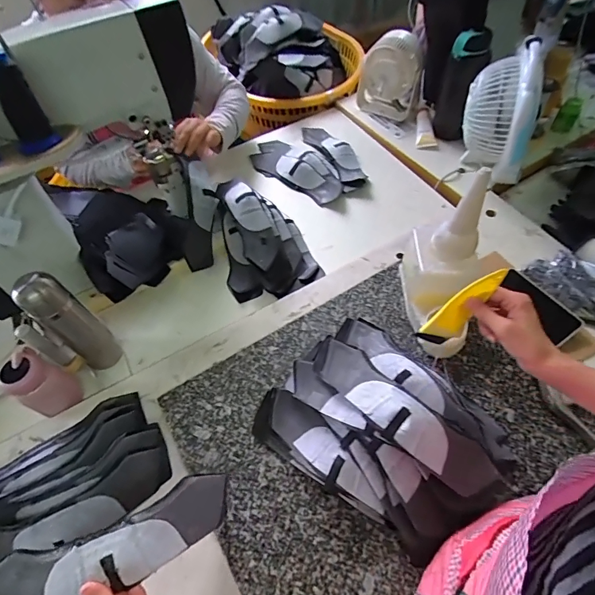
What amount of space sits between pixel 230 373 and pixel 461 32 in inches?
36.02

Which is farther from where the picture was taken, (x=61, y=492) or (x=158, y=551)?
(x=61, y=492)

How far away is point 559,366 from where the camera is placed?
46.8 cm

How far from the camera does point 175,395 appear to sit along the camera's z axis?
0.685 metres

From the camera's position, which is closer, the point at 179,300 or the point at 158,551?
the point at 158,551

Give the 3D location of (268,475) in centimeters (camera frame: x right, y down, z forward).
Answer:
(-4.4, 27.3, 60.4)

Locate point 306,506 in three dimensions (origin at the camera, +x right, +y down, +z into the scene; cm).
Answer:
(1.4, 30.8, 57.8)

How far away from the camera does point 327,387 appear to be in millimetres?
599

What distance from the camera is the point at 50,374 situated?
27.45 inches

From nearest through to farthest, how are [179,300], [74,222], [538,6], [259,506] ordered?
1. [259,506]
2. [179,300]
3. [74,222]
4. [538,6]

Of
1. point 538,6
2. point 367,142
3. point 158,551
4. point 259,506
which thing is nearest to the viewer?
point 158,551

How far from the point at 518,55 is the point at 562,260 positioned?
45.8cm

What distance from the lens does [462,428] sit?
0.553 meters

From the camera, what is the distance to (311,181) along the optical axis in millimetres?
1020

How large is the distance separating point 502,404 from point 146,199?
3.248ft

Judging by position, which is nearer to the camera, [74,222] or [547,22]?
[74,222]

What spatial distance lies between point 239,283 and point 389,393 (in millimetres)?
432

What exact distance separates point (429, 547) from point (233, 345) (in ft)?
1.470

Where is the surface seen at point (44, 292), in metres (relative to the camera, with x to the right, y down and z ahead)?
(-0.384, -0.007, 0.599)

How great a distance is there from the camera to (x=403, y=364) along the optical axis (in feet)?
1.998

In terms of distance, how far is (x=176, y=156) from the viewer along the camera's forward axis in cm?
82.7

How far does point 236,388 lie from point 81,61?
0.613 meters

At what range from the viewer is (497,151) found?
3.109ft
